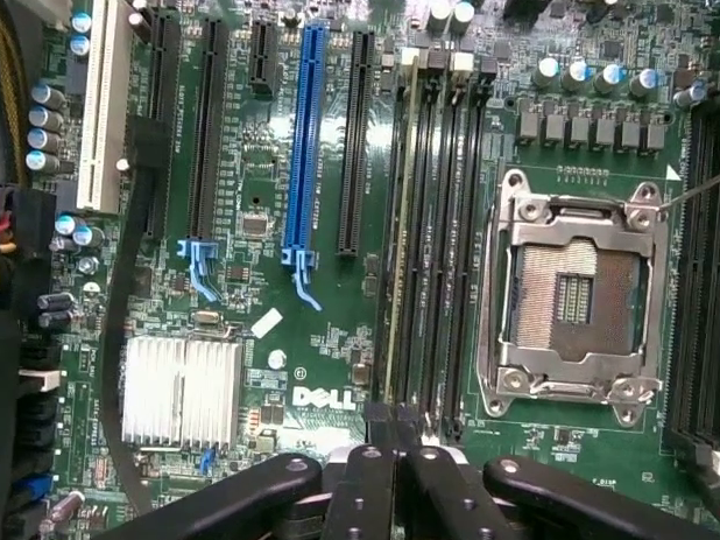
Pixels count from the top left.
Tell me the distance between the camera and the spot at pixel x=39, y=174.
0.191 m

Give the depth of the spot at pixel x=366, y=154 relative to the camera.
0.192 m

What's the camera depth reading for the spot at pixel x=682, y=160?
0.192 m

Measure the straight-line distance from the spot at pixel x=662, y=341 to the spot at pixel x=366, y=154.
0.148 m

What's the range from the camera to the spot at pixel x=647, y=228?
0.186 m

